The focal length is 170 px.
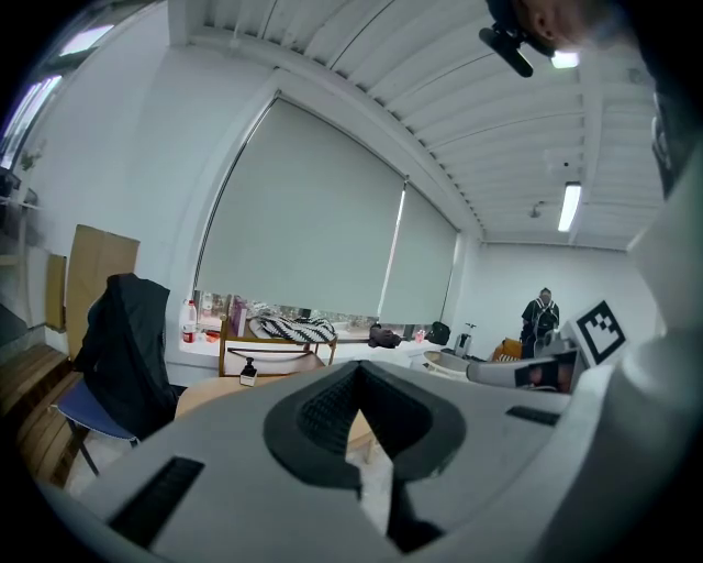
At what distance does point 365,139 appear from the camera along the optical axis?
1.49 meters

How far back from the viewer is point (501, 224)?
104.27 inches

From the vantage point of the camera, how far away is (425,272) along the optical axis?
7.804 feet

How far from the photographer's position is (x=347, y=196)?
4.958ft

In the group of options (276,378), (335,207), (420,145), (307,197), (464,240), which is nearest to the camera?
(276,378)

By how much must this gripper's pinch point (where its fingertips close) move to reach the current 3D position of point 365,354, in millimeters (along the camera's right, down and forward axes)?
(96, 645, 1364)

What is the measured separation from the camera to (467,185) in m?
2.08

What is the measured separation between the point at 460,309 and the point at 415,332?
1162 mm

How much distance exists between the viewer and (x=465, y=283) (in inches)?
112.17

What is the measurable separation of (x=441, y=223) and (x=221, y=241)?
2940 millimetres

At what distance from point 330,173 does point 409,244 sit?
1.29 meters

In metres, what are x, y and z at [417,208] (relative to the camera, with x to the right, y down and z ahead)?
(0.892, -1.006, 2.136)

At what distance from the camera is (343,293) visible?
62.78 inches

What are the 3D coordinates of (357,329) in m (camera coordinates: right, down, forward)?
(0.043, 0.627, 2.062)

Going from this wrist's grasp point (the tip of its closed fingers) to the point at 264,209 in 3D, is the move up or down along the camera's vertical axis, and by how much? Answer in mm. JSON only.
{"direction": "up", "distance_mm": 594}

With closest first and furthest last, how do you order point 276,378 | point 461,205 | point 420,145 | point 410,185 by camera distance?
point 276,378 → point 420,145 → point 410,185 → point 461,205

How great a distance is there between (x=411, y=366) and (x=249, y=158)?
7.677 feet

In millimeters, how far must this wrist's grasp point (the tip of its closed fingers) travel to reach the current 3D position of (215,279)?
1326

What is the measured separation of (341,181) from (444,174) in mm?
1627

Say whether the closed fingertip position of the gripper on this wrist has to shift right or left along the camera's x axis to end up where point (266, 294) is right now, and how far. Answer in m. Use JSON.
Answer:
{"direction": "left", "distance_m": 0.692}

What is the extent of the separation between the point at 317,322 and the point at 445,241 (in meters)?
2.63

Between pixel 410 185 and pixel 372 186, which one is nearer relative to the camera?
pixel 372 186

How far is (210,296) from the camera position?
124.2 cm

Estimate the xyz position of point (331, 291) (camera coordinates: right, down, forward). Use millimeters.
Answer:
(-213, 109, 1521)

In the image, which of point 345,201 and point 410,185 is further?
point 410,185

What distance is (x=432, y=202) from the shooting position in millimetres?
2332

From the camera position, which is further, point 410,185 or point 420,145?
point 410,185
